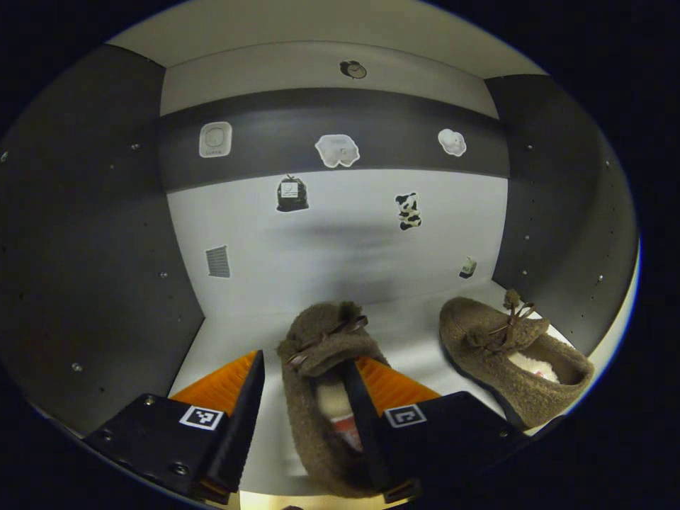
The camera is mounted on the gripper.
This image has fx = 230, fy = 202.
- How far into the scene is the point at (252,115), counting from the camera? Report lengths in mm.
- 187 millimeters
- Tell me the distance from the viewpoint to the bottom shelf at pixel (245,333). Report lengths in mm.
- 251 millimeters
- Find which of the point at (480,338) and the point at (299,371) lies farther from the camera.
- the point at (480,338)
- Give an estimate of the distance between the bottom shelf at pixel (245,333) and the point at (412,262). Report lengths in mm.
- 244 millimeters
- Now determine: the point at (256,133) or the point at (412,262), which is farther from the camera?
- the point at (412,262)
